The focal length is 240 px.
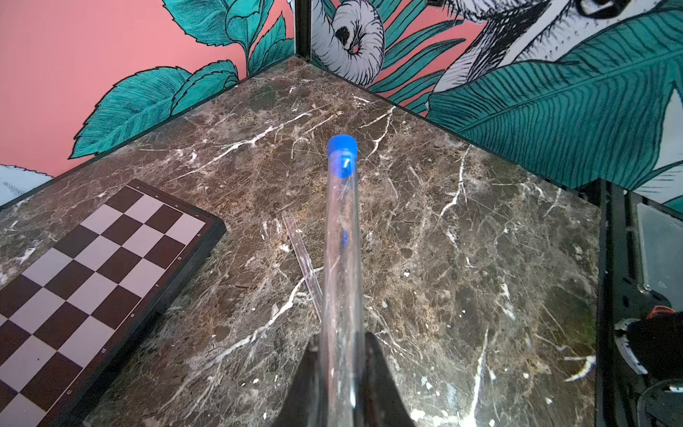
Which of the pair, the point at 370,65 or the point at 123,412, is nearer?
the point at 123,412

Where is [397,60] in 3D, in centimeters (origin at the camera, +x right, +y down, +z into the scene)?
(13.0, -33.6, 56.4)

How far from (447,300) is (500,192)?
232 mm

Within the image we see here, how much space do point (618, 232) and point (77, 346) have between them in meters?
0.739

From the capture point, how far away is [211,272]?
0.303 metres

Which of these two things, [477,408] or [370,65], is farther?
[370,65]

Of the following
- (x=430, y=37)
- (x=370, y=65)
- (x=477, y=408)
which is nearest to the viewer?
(x=477, y=408)

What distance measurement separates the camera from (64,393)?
20.6 centimetres

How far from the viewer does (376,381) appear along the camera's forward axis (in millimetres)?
66

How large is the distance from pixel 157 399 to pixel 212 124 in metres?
0.391

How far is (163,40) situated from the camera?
0.406 meters

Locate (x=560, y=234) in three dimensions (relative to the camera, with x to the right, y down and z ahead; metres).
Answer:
(0.353, 0.032, 0.401)

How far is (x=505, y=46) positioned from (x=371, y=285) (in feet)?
1.537

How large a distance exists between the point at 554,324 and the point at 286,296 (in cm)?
34.2

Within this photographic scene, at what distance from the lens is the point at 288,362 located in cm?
26.3

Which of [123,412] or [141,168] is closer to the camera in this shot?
[123,412]

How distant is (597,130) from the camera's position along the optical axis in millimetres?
444

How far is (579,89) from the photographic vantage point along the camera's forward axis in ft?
1.383

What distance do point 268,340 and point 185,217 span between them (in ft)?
0.576

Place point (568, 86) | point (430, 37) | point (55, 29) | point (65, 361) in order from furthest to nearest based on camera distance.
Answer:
1. point (430, 37)
2. point (568, 86)
3. point (55, 29)
4. point (65, 361)

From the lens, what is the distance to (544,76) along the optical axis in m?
0.437

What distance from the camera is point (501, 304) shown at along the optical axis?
327 mm

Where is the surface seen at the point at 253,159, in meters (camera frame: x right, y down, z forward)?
(-0.151, -0.087, 0.411)
